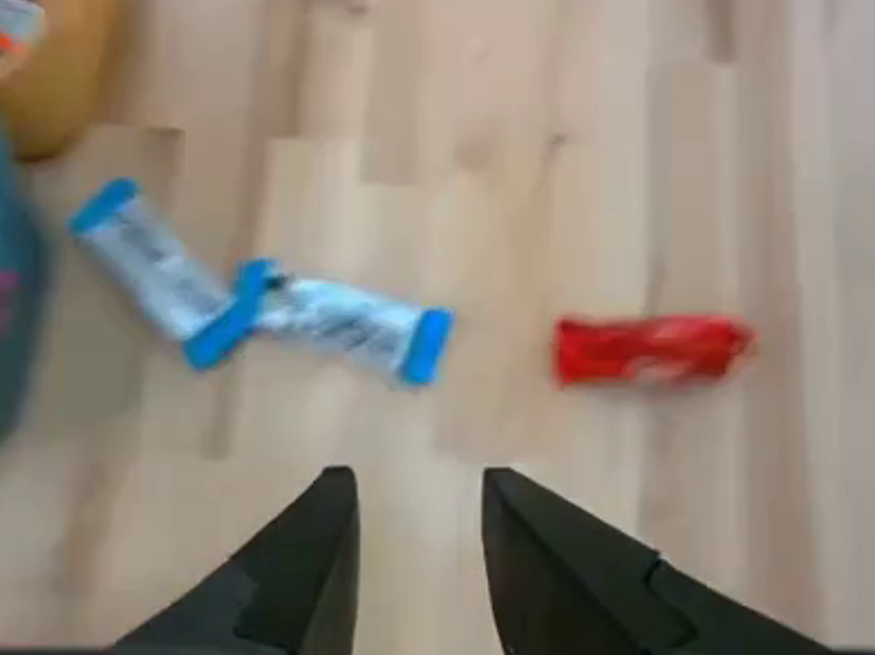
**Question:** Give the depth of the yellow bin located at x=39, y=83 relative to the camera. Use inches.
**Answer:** 11.4 in.

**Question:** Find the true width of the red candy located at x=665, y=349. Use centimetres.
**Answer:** 2.7 cm.

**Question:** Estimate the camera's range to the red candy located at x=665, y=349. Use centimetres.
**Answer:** 30.2 cm.

